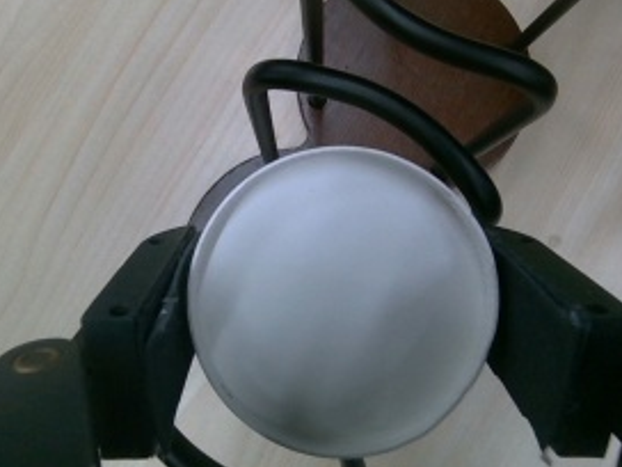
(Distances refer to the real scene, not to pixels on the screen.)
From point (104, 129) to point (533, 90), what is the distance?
19.3 centimetres

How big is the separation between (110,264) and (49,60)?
4.12 inches

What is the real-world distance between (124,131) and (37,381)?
0.194 meters

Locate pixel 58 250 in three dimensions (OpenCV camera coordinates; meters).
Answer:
(-0.120, 0.008, 0.230)

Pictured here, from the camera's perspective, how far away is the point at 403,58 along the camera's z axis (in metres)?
0.228

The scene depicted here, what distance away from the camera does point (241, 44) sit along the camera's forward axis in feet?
0.780

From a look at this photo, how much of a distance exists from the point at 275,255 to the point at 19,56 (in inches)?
8.77

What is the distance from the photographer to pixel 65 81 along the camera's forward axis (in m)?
0.235

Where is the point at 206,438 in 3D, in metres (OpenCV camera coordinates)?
(-0.048, 0.094, 0.226)

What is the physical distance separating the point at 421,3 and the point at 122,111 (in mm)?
149

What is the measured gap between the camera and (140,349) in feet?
0.224

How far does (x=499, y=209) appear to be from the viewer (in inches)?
3.65

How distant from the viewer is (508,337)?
0.087 m

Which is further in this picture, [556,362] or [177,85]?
[177,85]

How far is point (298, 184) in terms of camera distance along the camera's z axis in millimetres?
85

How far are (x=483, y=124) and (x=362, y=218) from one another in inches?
6.48

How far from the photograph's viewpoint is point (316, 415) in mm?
81

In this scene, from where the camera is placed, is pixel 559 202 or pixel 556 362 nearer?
pixel 556 362

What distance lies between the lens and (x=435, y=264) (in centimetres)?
8.4

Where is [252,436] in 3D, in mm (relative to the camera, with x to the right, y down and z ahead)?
(-27, 93, 227)

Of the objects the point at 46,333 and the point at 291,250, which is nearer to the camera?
the point at 291,250
